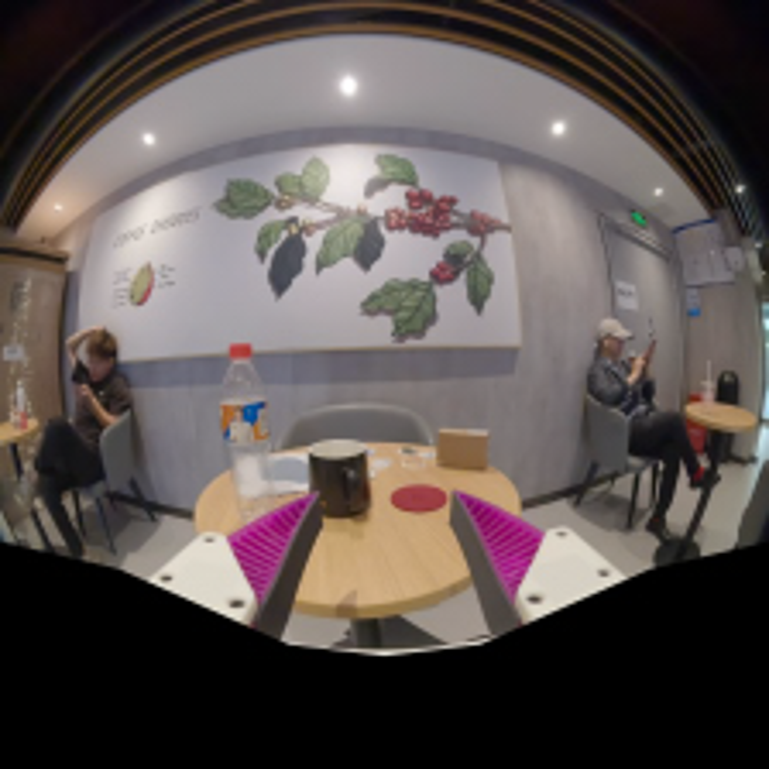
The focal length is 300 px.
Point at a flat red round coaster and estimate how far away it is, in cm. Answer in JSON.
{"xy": [420, 499], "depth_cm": 45.0}
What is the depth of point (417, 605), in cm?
23.4
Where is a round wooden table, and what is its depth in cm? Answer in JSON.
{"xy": [379, 568], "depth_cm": 28.4}
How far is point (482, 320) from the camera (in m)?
1.537
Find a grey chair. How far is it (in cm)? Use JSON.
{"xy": [358, 430], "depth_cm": 137.3}
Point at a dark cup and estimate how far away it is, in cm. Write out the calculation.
Pixel: (341, 485)
Edge pixels: (310, 478), (369, 478)
Span in the image = 369 - 310 = 59 px
True span: about 8.4 cm
Distance = focal length * true span / span in the image = 300 * 8.4 / 59 = 42.7 cm
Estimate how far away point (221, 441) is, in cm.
149.8
